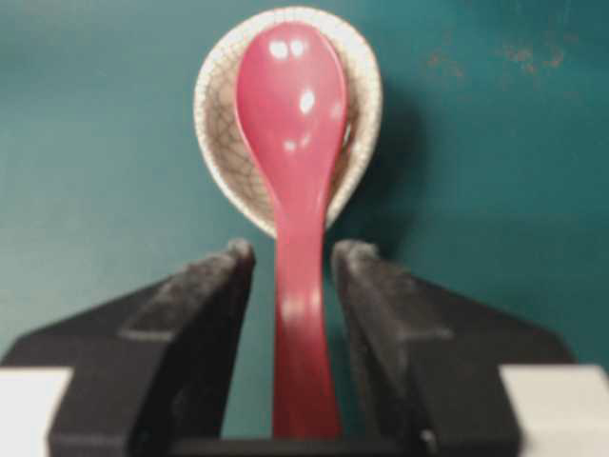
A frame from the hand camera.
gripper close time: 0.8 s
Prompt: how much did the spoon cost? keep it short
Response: can't tell from the photo

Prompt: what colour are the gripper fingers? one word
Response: black

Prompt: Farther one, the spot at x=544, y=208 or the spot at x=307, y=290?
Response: The spot at x=544, y=208

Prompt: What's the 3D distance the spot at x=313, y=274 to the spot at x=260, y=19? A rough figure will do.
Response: 98 mm

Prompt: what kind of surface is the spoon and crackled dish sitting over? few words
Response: a plain dark teal surface

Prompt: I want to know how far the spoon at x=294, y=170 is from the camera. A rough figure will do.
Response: 201 mm

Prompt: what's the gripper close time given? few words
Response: 0.8 s

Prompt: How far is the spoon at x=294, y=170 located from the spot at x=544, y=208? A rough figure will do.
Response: 89 mm

